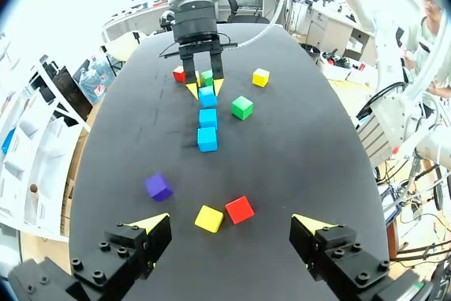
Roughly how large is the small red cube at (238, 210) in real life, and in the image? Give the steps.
Real span ≈ 3.0 cm
Opposite edges: (229, 215), (249, 205)
Span in the image = √((249 - 229)² + (215 - 205)²) = 22 px
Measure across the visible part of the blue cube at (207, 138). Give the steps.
Real span ≈ 4.0 cm
Opposite edges: (207, 127), (207, 151)
Span in the image = 151 - 127 = 24 px
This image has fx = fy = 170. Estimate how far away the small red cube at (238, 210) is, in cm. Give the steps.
Depth = focal length × real span / span in the image = 170 × 3.0 / 22 = 23.2 cm
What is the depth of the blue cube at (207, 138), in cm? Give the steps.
Depth = focal length × real span / span in the image = 170 × 4.0 / 24 = 28.3 cm
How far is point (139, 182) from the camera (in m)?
0.268
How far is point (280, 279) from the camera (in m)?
0.191
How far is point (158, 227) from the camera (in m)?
0.089
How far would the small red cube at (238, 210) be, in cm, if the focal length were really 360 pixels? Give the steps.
Depth = focal length × real span / span in the image = 360 × 3.0 / 22 = 49.1 cm
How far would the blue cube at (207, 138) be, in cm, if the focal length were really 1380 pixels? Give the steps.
Depth = focal length × real span / span in the image = 1380 × 4.0 / 24 = 230.0 cm
